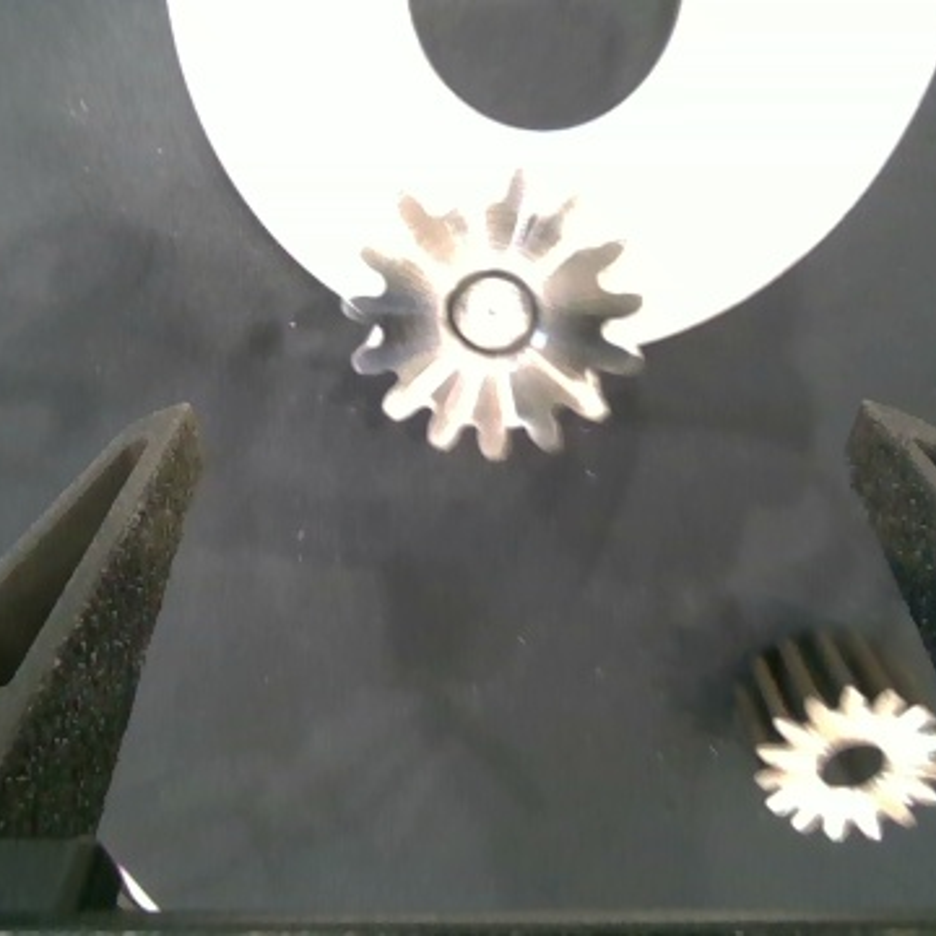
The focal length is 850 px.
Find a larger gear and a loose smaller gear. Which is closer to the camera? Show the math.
Larger gear: pixel (495, 310), depth ~ 13.0 cm
Loose smaller gear: pixel (854, 755), depth ~ 18.9 cm
Depths: 13.0 < 18.9
Closer: larger gear
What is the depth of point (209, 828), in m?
0.243
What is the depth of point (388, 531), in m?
0.201
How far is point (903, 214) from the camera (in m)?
0.164
